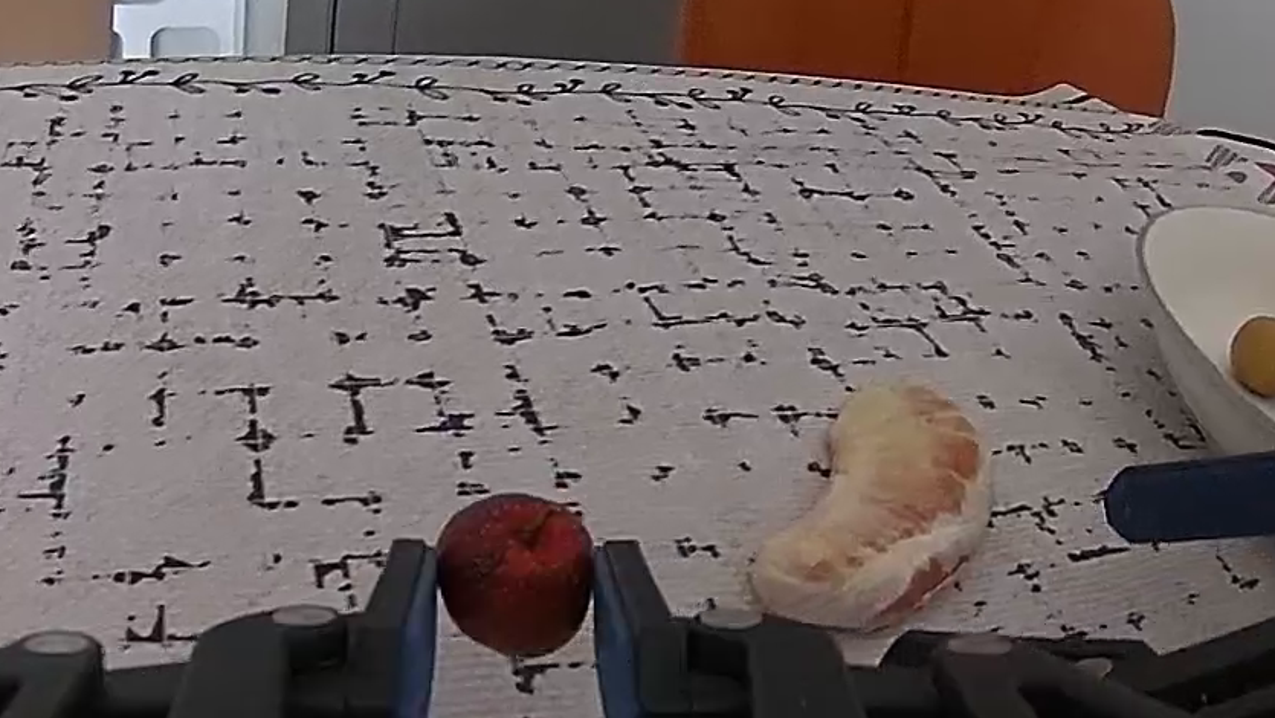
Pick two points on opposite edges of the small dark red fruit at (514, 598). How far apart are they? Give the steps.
Real size ≈ 2.1 cm
Edges: (514, 495), (514, 656)
Apparent size = 656 − 495 = 161 px
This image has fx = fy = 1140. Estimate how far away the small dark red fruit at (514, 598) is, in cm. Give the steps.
Depth = focal length × real size ÷ apparent size = 1140 × 2.1 ÷ 161 = 14.9 cm
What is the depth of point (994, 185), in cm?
43.1
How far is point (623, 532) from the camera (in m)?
0.240
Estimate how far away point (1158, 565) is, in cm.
25.6
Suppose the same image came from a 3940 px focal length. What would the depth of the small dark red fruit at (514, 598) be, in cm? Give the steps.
Depth = focal length × real size ÷ apparent size = 3940 × 2.1 ÷ 161 = 51.4 cm
